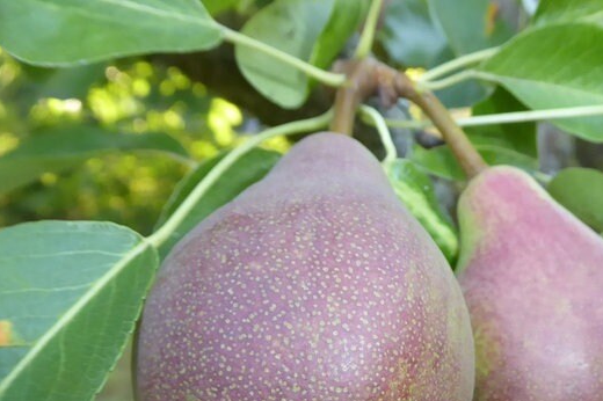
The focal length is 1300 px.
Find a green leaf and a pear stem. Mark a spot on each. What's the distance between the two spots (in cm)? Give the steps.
Green leaf: at (31, 168), depth ≈ 38.4 cm
Pear stem: at (438, 121), depth ≈ 30.3 cm
Difference in the image plane ≈ 12.0 cm
Depth difference = 38.4 - 30.3 = 8.1 cm
Distance = √(difference in the image plane² + depth difference²) = √(12.0² + 8.1²) = 14.5 cm
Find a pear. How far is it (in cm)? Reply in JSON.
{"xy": [305, 342], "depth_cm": 24.1}
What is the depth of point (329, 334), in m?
0.242
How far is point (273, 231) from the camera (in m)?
0.251
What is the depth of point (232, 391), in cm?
24.0
